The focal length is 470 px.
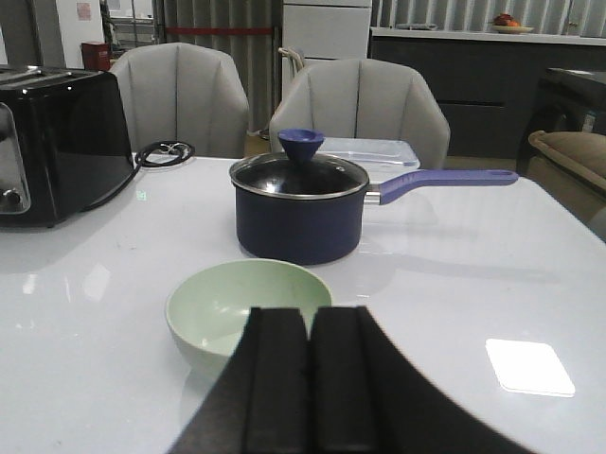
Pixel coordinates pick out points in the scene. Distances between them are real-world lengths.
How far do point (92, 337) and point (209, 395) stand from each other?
38.1cm

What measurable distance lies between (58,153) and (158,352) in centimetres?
32.7

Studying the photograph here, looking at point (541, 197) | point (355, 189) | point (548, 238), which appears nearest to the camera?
point (355, 189)

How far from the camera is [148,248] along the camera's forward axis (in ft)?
1.849

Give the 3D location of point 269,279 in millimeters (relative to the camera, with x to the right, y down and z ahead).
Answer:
(-29, 61, 446)

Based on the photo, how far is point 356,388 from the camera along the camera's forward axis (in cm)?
8.5

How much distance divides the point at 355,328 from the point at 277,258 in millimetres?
436

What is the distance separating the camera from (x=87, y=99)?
0.645 m

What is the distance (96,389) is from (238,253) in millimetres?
232

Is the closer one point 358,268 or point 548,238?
point 358,268

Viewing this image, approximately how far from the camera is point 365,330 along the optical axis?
0.101m

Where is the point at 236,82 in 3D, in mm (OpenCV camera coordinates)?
(-186, -389, 1363)

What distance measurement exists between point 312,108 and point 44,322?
0.960m

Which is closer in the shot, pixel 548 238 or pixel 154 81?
pixel 548 238

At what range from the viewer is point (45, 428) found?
0.325 meters

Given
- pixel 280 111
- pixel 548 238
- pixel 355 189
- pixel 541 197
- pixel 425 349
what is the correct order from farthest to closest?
pixel 280 111 → pixel 541 197 → pixel 548 238 → pixel 355 189 → pixel 425 349

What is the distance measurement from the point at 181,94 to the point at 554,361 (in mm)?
1216

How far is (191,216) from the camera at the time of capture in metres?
0.650

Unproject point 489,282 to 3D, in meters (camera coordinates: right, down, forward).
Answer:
(0.211, 0.074, 0.524)

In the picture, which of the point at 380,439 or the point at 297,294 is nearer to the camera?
the point at 380,439

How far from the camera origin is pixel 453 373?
389 millimetres

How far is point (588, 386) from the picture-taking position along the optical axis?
0.381 m

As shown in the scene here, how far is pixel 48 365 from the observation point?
0.379 metres
